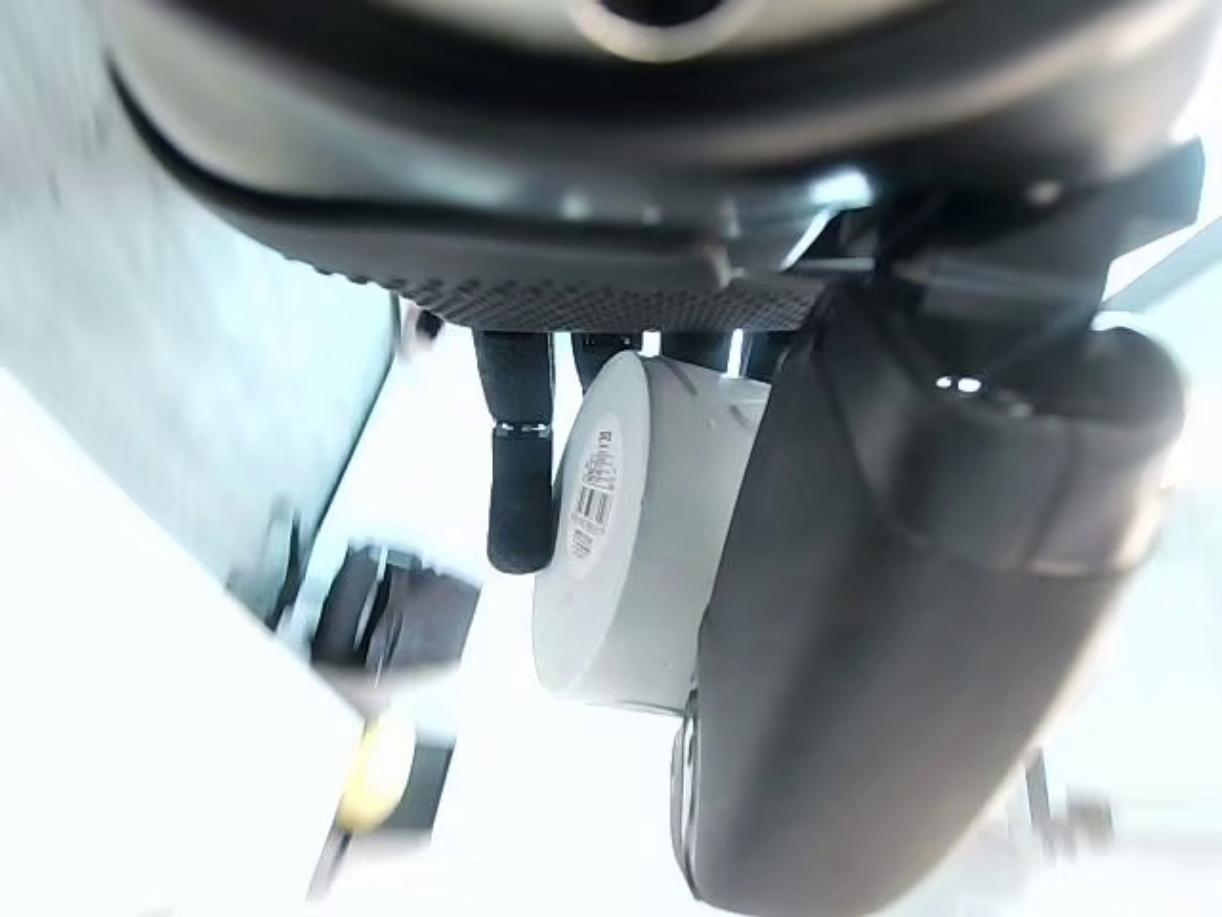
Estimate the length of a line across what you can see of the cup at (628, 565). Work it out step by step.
True size ≈ 6.5 cm
Edges: (591, 704), (683, 361)
Size in the image = √((683 − 591)² + (704 − 361)²) = 355 px
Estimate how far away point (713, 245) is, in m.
0.050
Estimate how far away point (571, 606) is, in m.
0.112
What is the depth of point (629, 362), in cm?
10.9
